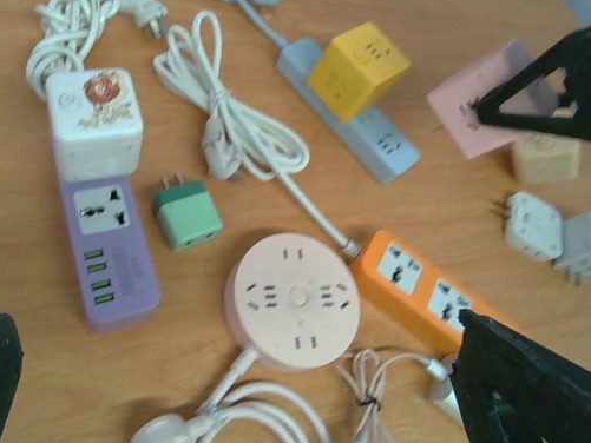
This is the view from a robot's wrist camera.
Which border of the image, left or right, is farther from the purple power strip?
(a) left
(b) right
(b)
Which way does the purple power strip travel if it's shoved inward, toward the photo's middle, right or left?
(a) right
(b) left
(a)
If y grows downward from the top of the photo, does the purple power strip have a bigger y than the green adapter?
(a) no
(b) yes
(b)
If you convert top-origin pixel y to y-up coordinates using y' = height - y, which has the smaller y', the green adapter or the purple power strip?
(a) the purple power strip
(b) the green adapter
(a)
